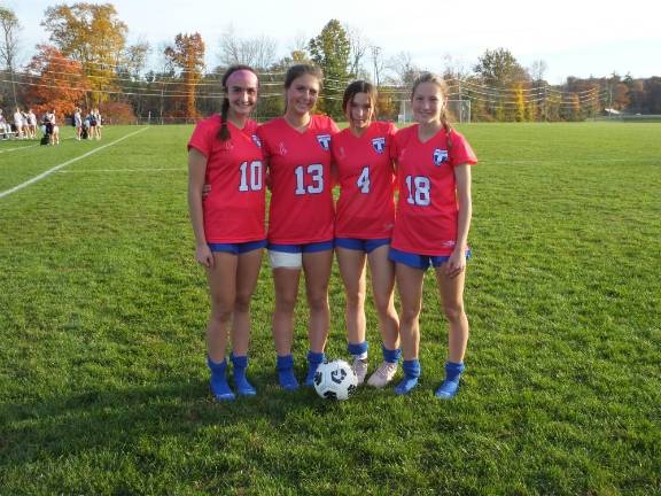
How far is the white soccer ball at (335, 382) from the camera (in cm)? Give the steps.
Endpoints: (313, 379), (357, 379)
Actual span: about 26.5 cm
Apparent span = 357 - 313 = 44 px
Focal length: about 590 px
Distance = focal length * actual span / apparent span = 590 * 26.5 / 44 = 355.3 cm
